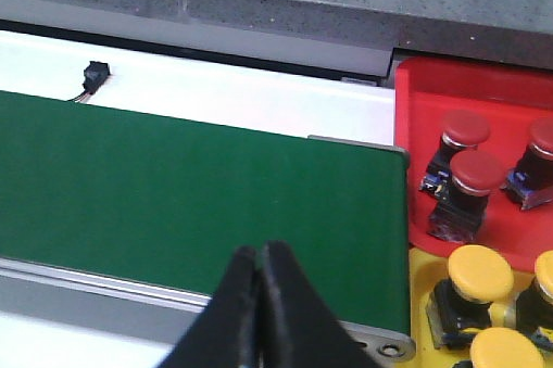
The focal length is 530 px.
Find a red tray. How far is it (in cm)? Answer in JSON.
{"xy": [511, 96], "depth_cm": 55.6}
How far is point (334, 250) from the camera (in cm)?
34.2
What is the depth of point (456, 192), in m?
0.396
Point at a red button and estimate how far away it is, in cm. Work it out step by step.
Location: (464, 126)
Edge pixels: (443, 128), (489, 128)
Apparent span = 489 - 443 = 46 px
Physical span: about 3.5 cm
Depth = focal length * physical span / apparent span = 530 * 3.5 / 46 = 40.3 cm
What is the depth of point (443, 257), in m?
0.385
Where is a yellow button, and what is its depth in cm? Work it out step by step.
Location: (507, 364)
Edge pixels: (473, 363), (543, 363)
Apparent span = 543 - 473 = 70 px
Physical span: about 3.7 cm
Depth = focal length * physical span / apparent span = 530 * 3.7 / 70 = 28.0 cm
